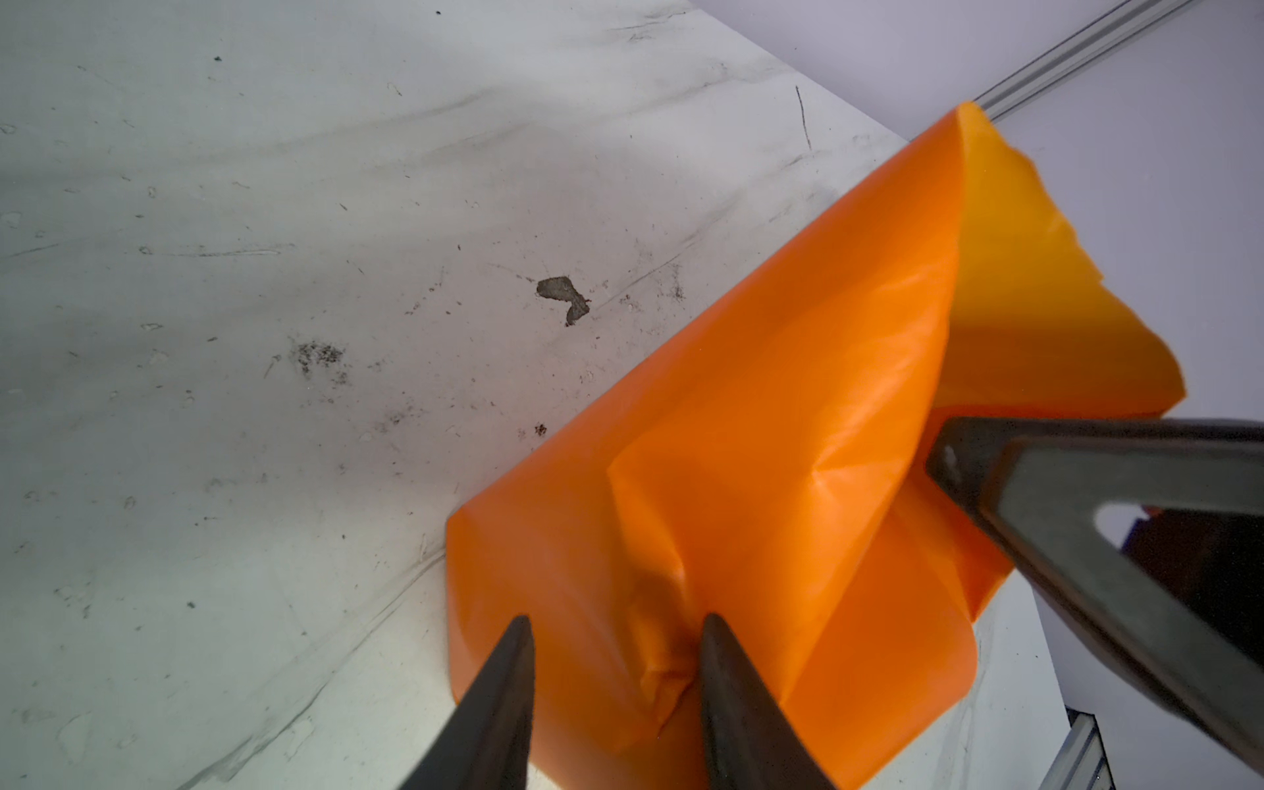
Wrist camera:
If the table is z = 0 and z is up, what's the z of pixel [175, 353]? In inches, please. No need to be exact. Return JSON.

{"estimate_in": 0}

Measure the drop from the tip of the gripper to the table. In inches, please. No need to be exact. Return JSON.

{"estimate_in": 5}

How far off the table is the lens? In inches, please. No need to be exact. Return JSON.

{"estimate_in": 8}

